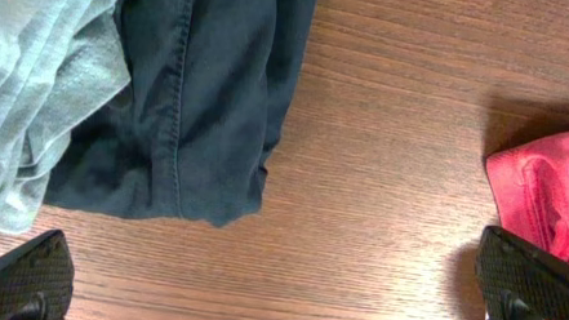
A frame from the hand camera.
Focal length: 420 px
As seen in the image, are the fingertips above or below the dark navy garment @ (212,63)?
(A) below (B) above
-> A
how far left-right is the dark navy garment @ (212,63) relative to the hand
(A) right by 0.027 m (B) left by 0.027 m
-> B
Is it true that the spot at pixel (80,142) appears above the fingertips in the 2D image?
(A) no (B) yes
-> B
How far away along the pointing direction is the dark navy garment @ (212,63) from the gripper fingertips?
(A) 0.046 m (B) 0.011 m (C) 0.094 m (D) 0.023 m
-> C
